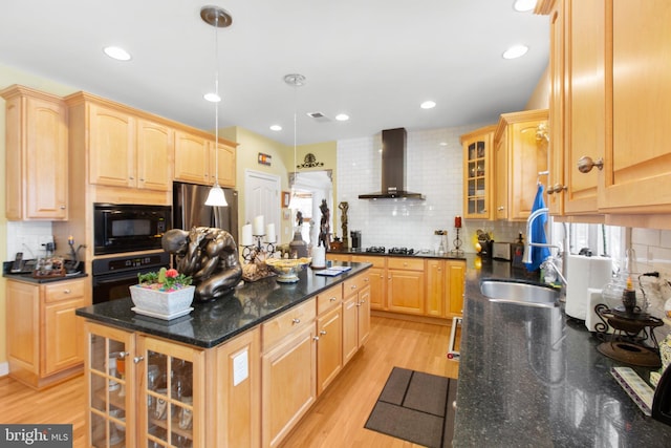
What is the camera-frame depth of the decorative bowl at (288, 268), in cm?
215.8
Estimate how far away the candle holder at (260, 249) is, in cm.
242.8
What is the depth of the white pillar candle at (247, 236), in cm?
220.5
